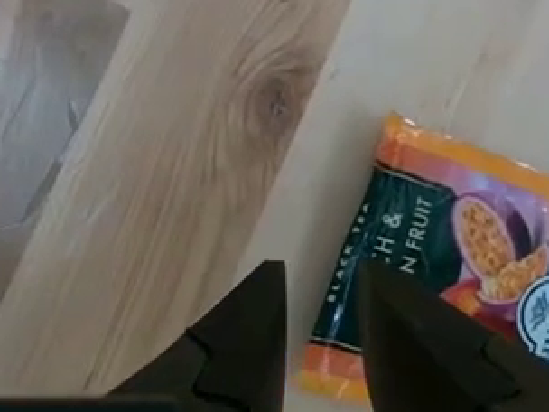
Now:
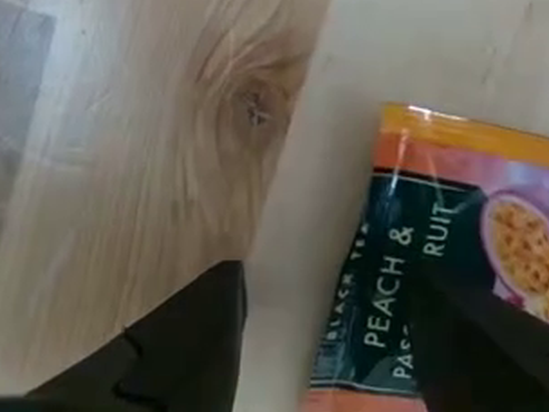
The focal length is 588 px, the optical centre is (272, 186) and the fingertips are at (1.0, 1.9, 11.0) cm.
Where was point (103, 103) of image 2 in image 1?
[157, 83]
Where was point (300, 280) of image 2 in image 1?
[304, 246]
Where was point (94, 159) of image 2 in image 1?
[144, 125]
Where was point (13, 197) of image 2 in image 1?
[72, 147]
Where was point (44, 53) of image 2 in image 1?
[117, 36]
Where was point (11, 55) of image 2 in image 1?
[91, 33]
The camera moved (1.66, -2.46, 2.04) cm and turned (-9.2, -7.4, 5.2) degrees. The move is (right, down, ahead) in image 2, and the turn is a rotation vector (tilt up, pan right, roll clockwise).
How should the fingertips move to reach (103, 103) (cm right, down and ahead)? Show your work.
Same point in image 1: (157, 83)
Lens distortion: small
With the camera's turn undone = (157, 83) rotated by (9.2, 7.4, -5.2) degrees = (218, -7)
Shift in x = 218 − 103 = 115 px
Pixels from centre = 218 − 272 = -54 px
Depth = (focal length × move right − pixels from centre × move ahead) / shift = (588 × 1.66 − (-54) × 2.04) / 115 = (976.08 − (-110.16)) / 115 = 1086.24 / 115 = 9.4 cm
Right of the camera = (x − centre x) × depth / focal length = (103 − 272) × 9.4 / 588 = -2.7 cm
Down from the camera = (y − centre y) × depth / focal length = (103 − 186) × 9.4 / 588 = -1.3 cm
Offset = (right, down, depth) − fingertips = (-2.7, -1.3, 9.4) − (1.0, 1.9, 11.0) = (-3.7, -3.2, -1.6) cm
Is that point where the fingertips would close? no
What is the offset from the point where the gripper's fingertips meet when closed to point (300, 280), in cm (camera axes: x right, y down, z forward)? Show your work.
Same point in image 1: (304, 246)
Lens distortion: small
With the camera's turn undone = (304, 246) rotated by (9.2, 7.4, -5.2) degrees = (382, 145)
Shift in y = 145 − 280 = -135 px
Pixels from centre = 145 − 186 = -41 px
Depth = (focal length × move down − pixels from centre × move ahead) / shift = (588 × (-2.46) − (-41) × 2.04) / (-135) = (-1446.48 − (-83.64)) / (-135) = -1362.84 / (-135) = 10.1 cm
Right of the camera = (x − centre x) × depth / focal length = (300 − 272) × 10.1 / 588 = 0.5 cm
Down from the camera = (y − centre y) × depth / focal length = (280 − 186) × 10.1 / 588 = 1.6 cm
Offset = (right, down, depth) − fingertips = (0.5, 1.6, 10.1) − (1.0, 1.9, 11.0) = (-0.5, -0.3, -0.9) cm
Is that point where the fingertips would close? yes
